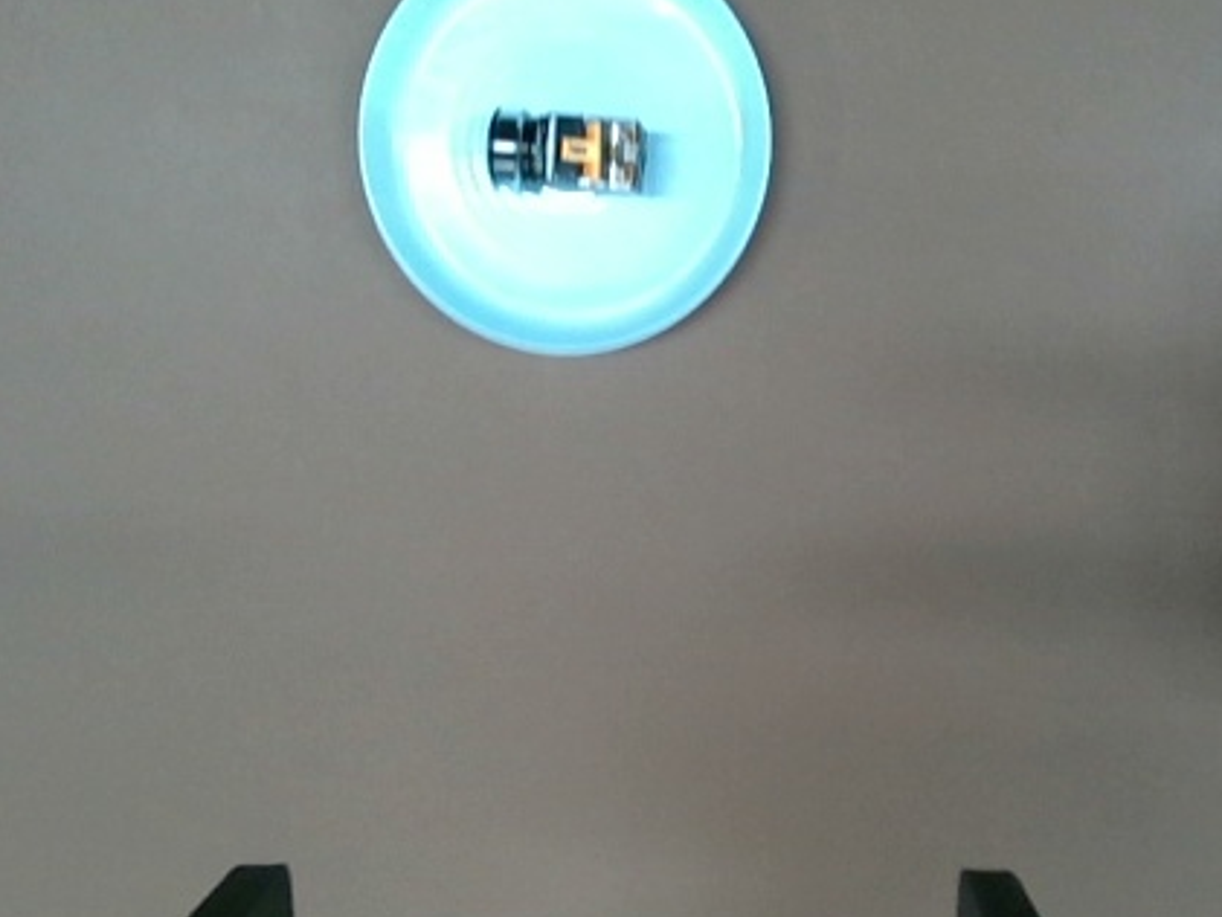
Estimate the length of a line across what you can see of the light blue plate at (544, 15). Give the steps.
Real span ≈ 18.3 cm
Opposite edges: (361, 137), (770, 137)
Span in the image = 770 − 361 = 409 px
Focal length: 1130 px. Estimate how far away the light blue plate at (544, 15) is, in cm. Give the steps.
Depth = focal length × real span ÷ span in the image = 1130 × 18.3 ÷ 409 = 50.6 cm
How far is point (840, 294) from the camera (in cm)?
52.5
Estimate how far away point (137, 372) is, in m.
0.546
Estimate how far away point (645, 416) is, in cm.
54.1
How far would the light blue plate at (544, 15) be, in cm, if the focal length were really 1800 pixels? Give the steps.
Depth = focal length × real span ÷ span in the image = 1800 × 18.3 ÷ 409 = 80.5 cm
